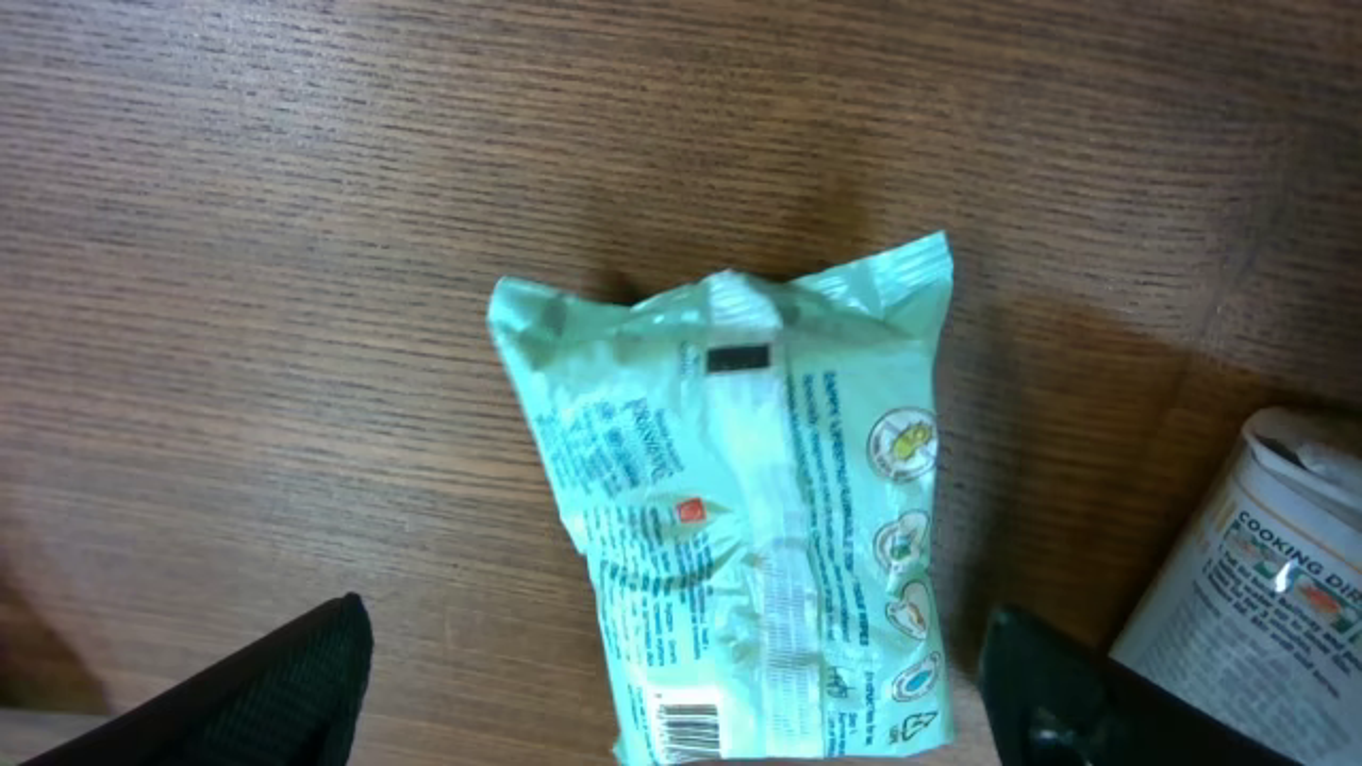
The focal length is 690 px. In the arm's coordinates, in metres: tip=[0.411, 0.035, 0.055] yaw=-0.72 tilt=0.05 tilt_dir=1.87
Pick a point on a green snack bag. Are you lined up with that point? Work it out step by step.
Green snack bag: at (731, 413)
Spot straight below the gripper: (681, 518)
Error right in the picture: about 0.008 m
Error up in the picture: about 0.021 m
Picture right, in the arm's axes = (cos(yaw), sin(yaw)) = (cos(-0.72), sin(-0.72)) = (0.752, -0.659)
Picture up, in the arm's axes = (-sin(yaw), cos(yaw)) = (0.659, 0.752)
Move = error right * picture right + error up * picture up = 0.008 * (0.752, -0.659) + 0.021 * (0.659, 0.752) = (0.020, 0.011) m
Goal = tip + move = (0.411, 0.035) + (0.020, 0.011) = (0.431, 0.046) m
Distance to move = sqrt(0.020^2 + 0.011^2) = 0.023 m
Lined up (within 0.02 m)? 0.023 >= 0.02, so no
